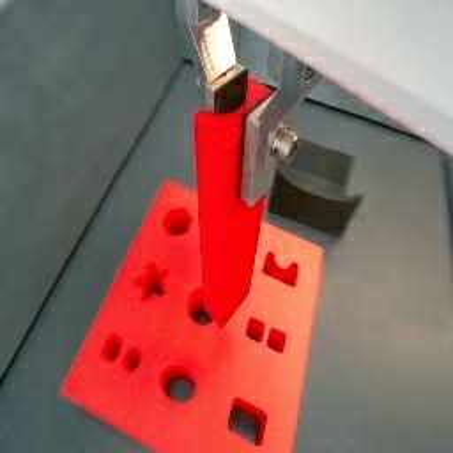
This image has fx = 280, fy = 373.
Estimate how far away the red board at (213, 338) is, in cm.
30.1
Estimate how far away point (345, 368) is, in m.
0.343
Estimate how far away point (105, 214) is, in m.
0.427
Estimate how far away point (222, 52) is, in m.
0.114
